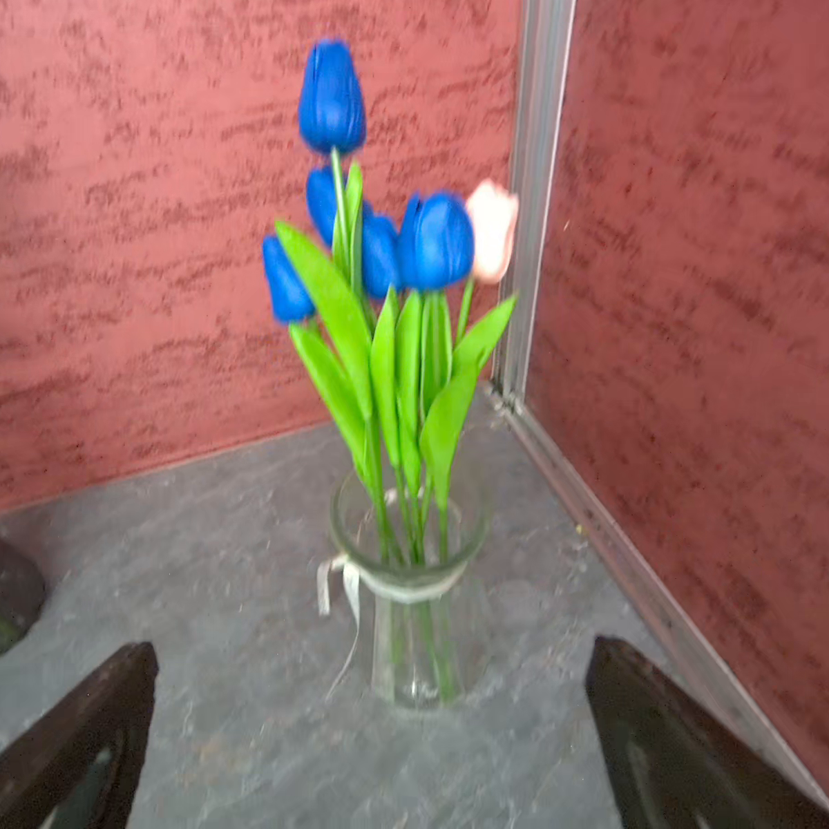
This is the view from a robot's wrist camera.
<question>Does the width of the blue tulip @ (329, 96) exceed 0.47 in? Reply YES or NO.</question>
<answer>YES.</answer>
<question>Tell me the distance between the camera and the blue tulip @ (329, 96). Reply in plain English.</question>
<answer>The camera is separated from the blue tulip @ (329, 96) by 8.5 in.</answer>
